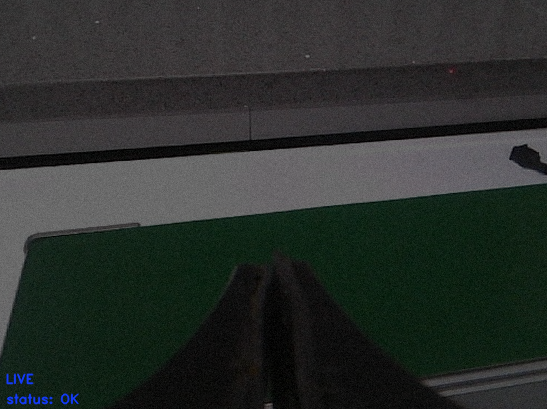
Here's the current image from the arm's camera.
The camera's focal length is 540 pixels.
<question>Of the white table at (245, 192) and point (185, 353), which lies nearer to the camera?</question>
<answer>Point (185, 353).</answer>
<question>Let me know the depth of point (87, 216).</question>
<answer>509 millimeters.</answer>
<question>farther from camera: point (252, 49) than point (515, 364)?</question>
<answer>Yes.</answer>
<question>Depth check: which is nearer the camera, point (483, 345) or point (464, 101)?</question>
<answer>Point (483, 345).</answer>
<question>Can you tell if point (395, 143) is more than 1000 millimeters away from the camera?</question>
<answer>No.</answer>
